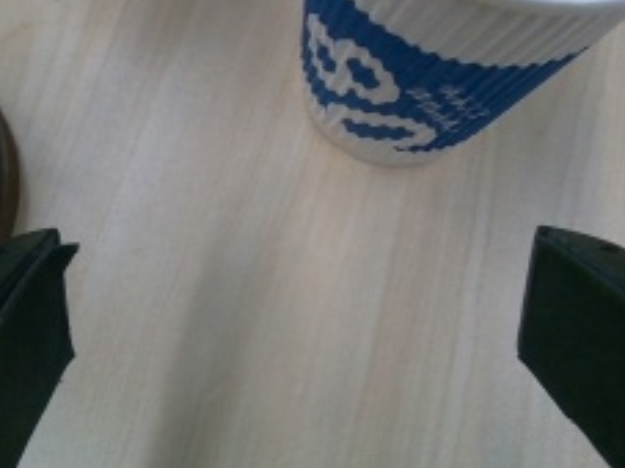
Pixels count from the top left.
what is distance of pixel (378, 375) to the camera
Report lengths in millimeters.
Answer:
168 millimeters
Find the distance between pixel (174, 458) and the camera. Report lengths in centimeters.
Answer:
15.4 centimeters
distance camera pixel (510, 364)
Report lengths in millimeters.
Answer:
175 millimeters
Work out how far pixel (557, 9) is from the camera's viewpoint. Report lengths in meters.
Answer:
0.100 meters
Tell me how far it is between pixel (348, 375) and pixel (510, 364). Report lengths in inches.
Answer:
1.8 inches
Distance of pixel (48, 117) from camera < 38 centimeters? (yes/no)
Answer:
yes
